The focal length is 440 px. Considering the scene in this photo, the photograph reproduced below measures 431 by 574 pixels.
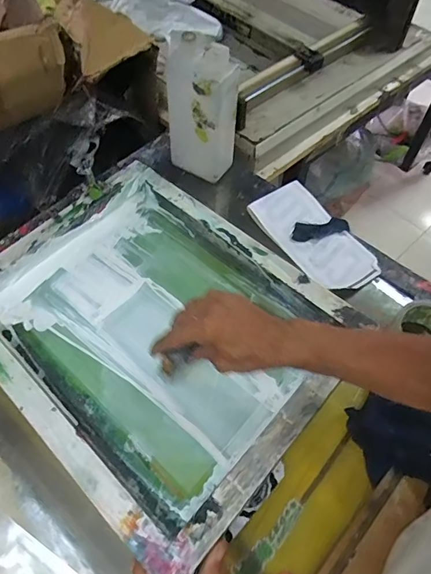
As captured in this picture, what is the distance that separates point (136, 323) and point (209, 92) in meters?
0.34

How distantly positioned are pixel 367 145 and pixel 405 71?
0.51 m

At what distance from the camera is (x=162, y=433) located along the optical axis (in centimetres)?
50.5

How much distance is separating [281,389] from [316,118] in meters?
0.62

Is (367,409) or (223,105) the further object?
(223,105)

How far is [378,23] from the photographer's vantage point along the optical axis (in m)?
1.01

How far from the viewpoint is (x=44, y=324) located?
59.1 cm

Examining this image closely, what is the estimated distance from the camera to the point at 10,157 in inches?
31.32

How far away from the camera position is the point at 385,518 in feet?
1.61

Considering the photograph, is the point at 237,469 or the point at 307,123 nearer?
the point at 237,469

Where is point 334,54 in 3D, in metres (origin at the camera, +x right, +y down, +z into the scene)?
(0.262, -0.513, 0.973)

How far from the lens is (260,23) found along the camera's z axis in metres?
0.93

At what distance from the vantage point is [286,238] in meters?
0.69

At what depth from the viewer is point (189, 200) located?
668mm

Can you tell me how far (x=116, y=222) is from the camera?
695mm

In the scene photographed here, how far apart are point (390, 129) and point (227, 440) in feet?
4.93

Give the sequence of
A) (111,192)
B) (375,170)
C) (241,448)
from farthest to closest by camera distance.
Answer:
1. (375,170)
2. (111,192)
3. (241,448)

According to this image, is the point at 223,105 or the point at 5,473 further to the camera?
the point at 223,105

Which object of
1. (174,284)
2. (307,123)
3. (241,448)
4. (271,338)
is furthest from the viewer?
(307,123)

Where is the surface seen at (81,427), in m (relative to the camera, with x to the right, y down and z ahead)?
(-0.155, 0.163, 0.510)

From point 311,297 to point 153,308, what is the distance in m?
0.21

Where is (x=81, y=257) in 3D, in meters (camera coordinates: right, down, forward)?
(-0.200, -0.043, 0.656)

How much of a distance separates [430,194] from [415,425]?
164.9cm
